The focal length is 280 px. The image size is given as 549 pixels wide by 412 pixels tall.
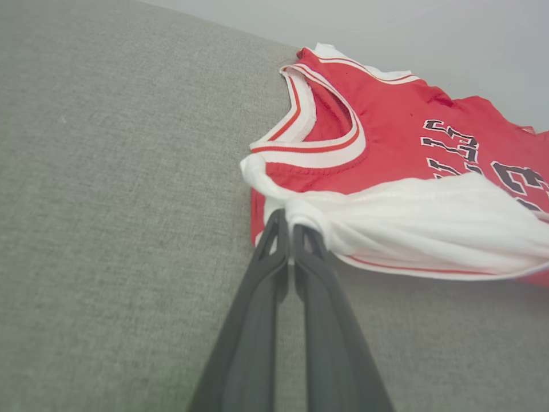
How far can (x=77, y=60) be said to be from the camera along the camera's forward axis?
22.6cm

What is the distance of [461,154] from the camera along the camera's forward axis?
25.1 centimetres

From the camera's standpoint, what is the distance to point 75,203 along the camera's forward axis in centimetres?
15.2

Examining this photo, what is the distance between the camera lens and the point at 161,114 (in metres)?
0.204

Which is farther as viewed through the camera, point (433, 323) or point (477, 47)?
point (477, 47)

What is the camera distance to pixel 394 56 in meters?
0.520

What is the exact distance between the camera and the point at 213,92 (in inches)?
9.20

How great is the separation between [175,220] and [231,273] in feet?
0.138

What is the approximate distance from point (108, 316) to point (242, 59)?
0.257 meters

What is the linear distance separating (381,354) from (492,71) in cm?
64.9

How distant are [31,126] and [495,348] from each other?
1.012ft

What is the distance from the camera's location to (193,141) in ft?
0.636

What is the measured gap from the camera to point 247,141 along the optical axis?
8.07 inches

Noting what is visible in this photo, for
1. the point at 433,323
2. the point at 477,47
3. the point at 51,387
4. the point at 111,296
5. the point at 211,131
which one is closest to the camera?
the point at 51,387

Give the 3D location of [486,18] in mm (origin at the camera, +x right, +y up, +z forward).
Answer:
(382, 342, 446)

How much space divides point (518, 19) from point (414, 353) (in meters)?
0.634

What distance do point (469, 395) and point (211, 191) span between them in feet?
0.590

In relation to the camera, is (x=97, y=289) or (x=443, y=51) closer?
(x=97, y=289)

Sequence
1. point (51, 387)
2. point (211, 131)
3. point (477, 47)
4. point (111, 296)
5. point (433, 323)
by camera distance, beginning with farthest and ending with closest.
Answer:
point (477, 47) → point (211, 131) → point (433, 323) → point (111, 296) → point (51, 387)

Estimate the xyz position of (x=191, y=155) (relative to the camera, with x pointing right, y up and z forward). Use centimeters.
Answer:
(-5.3, 3.3, 18.6)

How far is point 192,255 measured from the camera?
14.7 cm

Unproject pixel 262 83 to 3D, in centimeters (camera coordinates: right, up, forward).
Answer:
(-1.2, 11.6, 26.1)

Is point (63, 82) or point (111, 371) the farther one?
point (63, 82)
